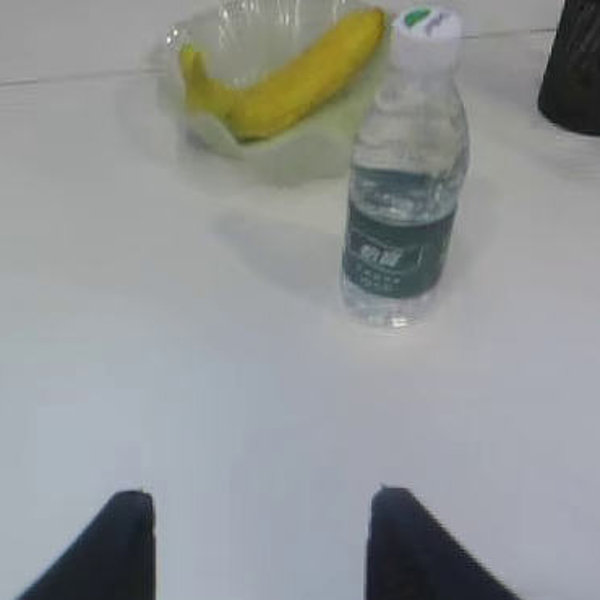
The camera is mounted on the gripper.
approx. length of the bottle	17.7cm
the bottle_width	5.7cm
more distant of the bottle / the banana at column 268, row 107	the banana
